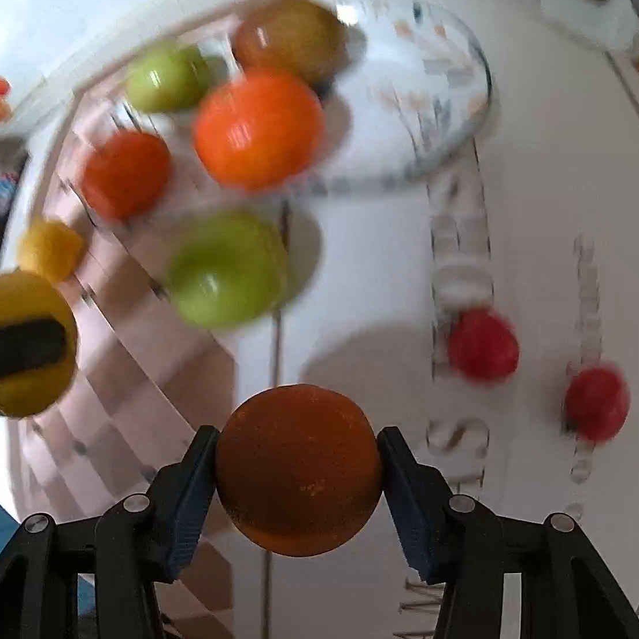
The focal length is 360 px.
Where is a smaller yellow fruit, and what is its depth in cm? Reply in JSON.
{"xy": [51, 248], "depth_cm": 21.6}
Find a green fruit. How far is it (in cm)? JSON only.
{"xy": [228, 272], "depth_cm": 13.6}
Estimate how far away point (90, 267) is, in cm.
24.4
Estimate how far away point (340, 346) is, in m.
0.164
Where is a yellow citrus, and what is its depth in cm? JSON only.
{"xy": [12, 298], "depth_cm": 9.8}
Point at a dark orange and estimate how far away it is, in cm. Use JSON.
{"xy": [298, 460], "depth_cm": 9.2}
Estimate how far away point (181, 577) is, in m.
0.189
